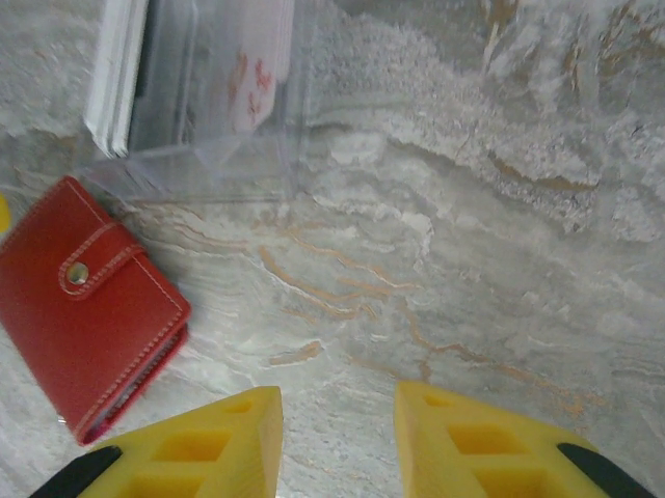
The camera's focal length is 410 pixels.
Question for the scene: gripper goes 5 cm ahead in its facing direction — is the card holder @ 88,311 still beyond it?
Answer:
Yes.
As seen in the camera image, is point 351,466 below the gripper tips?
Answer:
Yes.
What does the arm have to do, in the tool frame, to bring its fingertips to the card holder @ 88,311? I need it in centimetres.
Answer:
11.1 cm left / 3.1 cm down / 8.3 cm forward.
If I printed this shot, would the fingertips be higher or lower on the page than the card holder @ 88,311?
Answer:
Lower.
